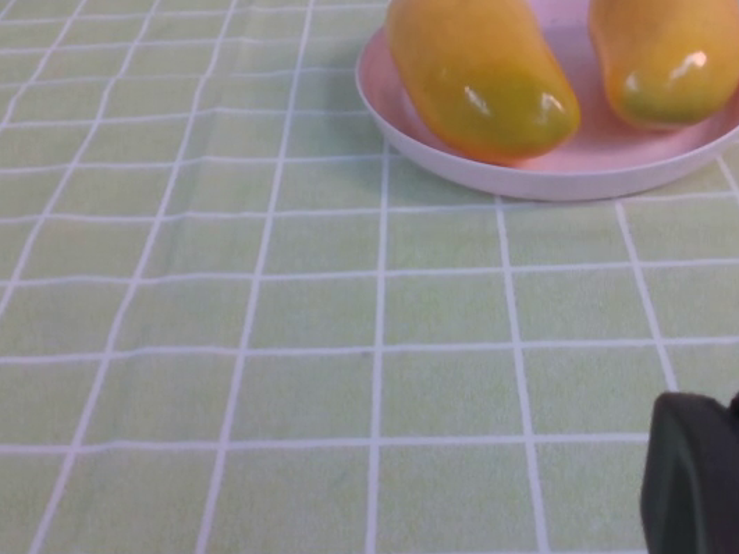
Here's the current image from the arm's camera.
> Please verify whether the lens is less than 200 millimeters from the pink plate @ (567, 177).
No
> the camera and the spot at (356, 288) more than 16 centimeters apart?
Yes
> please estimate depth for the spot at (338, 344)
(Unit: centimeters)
29.8 centimeters.
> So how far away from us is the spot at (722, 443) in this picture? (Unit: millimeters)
Somewhere near 94 millimeters.
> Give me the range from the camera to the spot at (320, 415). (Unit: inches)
Approximately 10.8 inches.
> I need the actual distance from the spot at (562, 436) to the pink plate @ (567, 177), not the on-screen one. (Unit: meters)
I'd say 0.115 meters.
